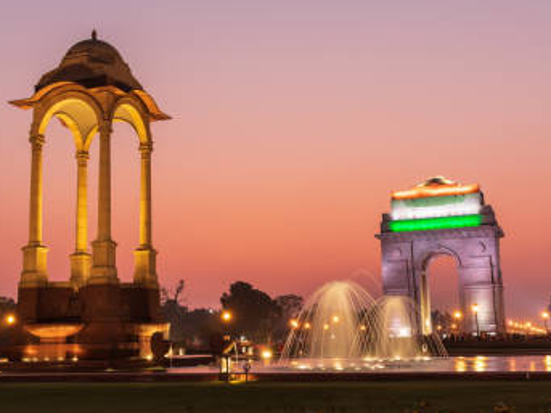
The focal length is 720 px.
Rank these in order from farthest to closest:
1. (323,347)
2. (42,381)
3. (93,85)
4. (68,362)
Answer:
(323,347) → (93,85) → (68,362) → (42,381)

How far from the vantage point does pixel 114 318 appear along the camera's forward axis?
35159mm

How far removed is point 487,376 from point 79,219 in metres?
24.9

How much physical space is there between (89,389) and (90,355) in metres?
12.0

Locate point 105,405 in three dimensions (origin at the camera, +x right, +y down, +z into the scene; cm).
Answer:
(-420, 491, 1748)

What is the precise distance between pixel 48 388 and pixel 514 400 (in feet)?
49.1

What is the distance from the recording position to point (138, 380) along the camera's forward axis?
26.2 m

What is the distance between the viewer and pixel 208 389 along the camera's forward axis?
21.9 m

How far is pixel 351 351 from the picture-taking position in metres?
52.9

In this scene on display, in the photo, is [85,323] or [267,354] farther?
[267,354]

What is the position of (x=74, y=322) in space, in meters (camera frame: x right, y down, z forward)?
(-10.04, 5.79, 35.51)

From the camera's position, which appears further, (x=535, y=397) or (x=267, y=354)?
(x=267, y=354)

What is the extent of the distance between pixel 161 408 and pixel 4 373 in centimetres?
1708

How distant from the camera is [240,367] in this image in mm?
34007

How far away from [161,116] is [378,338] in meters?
28.2

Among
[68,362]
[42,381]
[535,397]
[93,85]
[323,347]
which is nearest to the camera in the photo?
[535,397]

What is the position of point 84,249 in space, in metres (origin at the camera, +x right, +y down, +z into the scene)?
(-10.64, 2.42, 39.62)

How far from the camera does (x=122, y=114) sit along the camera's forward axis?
41.3 metres

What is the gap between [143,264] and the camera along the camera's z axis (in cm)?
3849

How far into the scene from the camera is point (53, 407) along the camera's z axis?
56.7 ft

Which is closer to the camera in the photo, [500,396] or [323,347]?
[500,396]

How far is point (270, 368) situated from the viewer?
1239 inches

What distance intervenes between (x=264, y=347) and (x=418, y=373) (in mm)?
29332
